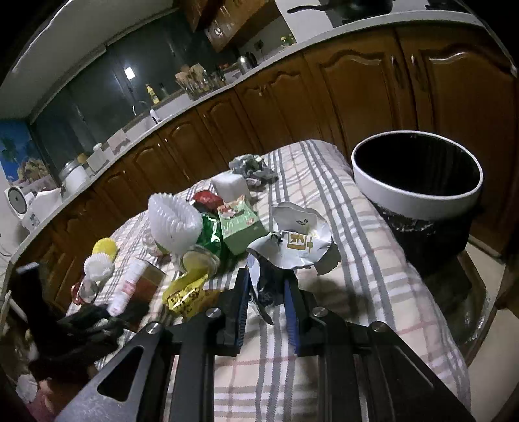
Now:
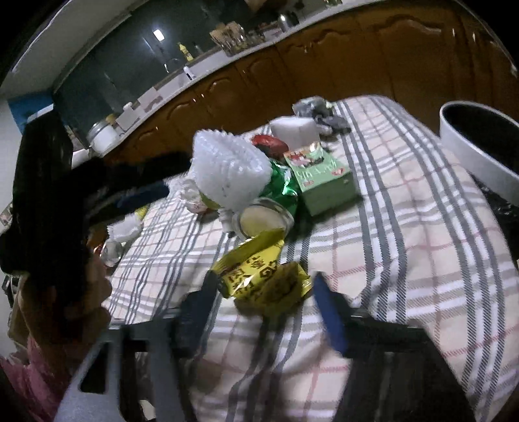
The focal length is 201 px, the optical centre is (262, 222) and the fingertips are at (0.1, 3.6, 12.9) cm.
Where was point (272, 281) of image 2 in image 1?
[197, 300]
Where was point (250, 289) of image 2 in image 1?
[183, 306]
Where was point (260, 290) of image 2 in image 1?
[189, 306]
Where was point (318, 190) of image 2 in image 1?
[234, 237]
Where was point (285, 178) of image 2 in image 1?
[213, 229]
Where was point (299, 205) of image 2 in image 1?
[223, 248]
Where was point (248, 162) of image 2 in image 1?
[184, 220]
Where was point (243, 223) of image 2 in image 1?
[185, 264]
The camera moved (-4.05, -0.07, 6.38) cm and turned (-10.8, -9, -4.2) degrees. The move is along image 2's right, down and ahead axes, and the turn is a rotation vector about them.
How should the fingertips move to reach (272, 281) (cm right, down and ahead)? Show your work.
Same point in image 1: (197, 300)
Lens distortion: too large to triangulate
Depth ≈ 12.2 cm
Right of the camera = (x - centre x) × depth / focal length = (272 - 262) × 12.2 / 201 = 0.6 cm
Down from the camera = (y - centre y) × depth / focal length = (281 - 222) × 12.2 / 201 = 3.6 cm
Offset = (right, down, depth) - fingertips = (0.6, 3.6, 12.2) - (0.1, 3.6, 12.9) = (0.5, 0.0, -0.7) cm
Would the fingertips close on that exact spot? yes
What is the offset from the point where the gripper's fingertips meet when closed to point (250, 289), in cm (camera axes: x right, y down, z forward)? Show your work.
Same point in image 1: (183, 306)
Lens distortion: too large to triangulate
Depth ≈ 11.8 cm
Right of the camera ≈ -0.8 cm
Down from the camera ≈ 4.1 cm
Offset = (right, down, depth) - fingertips = (-0.8, 4.1, 11.8) - (0.1, 3.6, 12.9) = (-0.9, 0.5, -1.1) cm
Would the fingertips close on that exact spot? yes
